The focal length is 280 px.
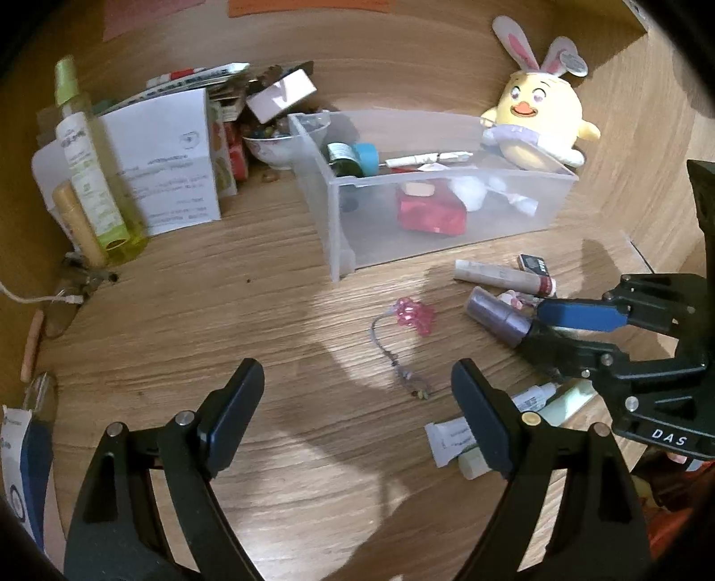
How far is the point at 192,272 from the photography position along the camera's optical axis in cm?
19.6

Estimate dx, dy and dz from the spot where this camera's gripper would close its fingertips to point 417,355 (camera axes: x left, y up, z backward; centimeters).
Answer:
(-3.6, -0.5, -2.8)

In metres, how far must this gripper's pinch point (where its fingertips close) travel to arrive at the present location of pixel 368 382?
0.024

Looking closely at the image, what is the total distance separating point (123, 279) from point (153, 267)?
0.124 feet

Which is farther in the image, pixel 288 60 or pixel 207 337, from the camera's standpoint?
pixel 288 60

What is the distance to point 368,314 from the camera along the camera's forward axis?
17.6 cm

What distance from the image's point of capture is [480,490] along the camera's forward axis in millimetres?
104

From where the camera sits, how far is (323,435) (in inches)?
4.99

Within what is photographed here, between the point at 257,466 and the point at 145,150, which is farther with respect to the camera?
the point at 145,150

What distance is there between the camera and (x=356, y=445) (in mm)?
124

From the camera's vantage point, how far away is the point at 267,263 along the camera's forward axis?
0.204m

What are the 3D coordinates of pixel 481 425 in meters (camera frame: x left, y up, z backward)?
(-0.042, -0.046, -0.079)

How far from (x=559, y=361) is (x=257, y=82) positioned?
0.386m

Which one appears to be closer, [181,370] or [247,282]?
[181,370]

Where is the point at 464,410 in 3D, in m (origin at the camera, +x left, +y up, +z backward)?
(-0.042, -0.047, -0.094)

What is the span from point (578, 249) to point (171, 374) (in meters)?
0.394

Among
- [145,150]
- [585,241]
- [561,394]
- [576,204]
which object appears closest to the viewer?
[561,394]

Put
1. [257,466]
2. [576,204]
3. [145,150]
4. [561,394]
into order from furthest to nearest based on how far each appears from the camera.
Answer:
[576,204]
[145,150]
[561,394]
[257,466]

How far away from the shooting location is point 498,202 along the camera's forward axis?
0.627ft

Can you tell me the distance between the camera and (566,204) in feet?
0.997

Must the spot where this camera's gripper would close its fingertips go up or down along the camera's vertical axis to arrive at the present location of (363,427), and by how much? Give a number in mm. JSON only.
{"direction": "down", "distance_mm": 37}

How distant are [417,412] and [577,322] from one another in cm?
10.9

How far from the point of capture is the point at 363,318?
175 mm

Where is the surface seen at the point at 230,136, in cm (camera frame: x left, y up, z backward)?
(12.8, 15.5, -22.5)

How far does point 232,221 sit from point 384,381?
0.199m

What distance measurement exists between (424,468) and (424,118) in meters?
0.331

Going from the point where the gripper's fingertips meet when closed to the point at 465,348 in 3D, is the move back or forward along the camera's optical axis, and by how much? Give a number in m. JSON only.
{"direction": "forward", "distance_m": 0.030}
